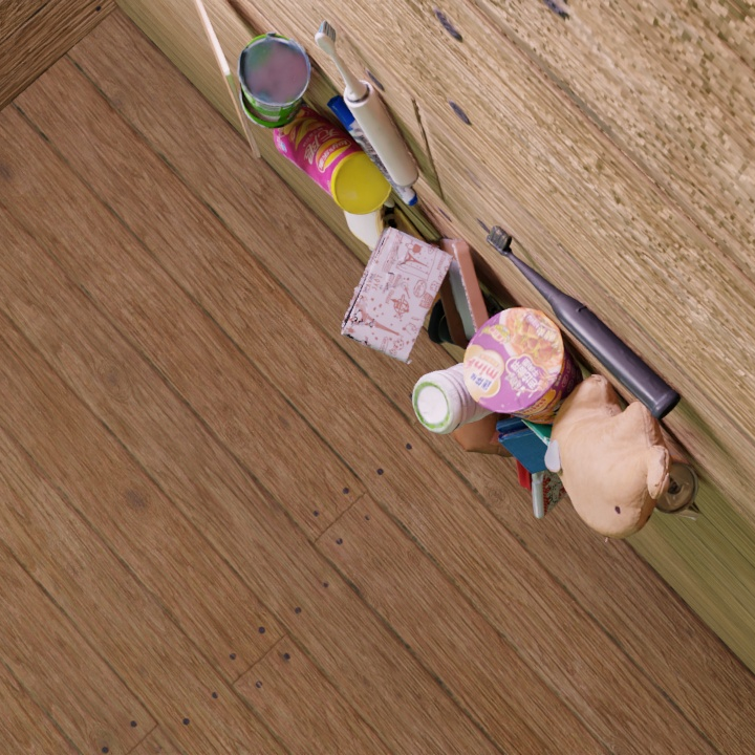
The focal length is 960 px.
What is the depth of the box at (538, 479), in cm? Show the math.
Edges: (525, 420), (541, 517)
True size parallel to the image plane ≈ 14.9 cm
Size in the image = √((541 − 525)² + (517 − 420)²) = 98 px
Depth = focal length × true size ÷ size in the image = 960 × 14.9 ÷ 98 = 146.0 cm
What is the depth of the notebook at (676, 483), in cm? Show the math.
Edges: (532, 475), (699, 478)
True size parallel to the image plane ≈ 19.8 cm
Size in the image = √((699 − 532)² + (478 − 475)²) = 167 px
Depth = focal length × true size ÷ size in the image = 960 × 19.8 ÷ 167 = 113.8 cm
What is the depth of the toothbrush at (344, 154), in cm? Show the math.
Edges: (300, 115), (384, 203)
True size parallel to the image plane ≈ 15.6 cm
Size in the image = √((384 − 300)² + (203 − 115)²) = 122 px
Depth = focal length × true size ÷ size in the image = 960 × 15.6 ÷ 122 = 122.8 cm
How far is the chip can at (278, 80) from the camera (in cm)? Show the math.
Edges: (274, 33), (274, 128)
True size parallel to the image plane ≈ 10.1 cm
Size in the image = 128 − 33 = 95 px
Depth = focal length × true size ÷ size in the image = 960 × 10.1 ÷ 95 = 102.1 cm
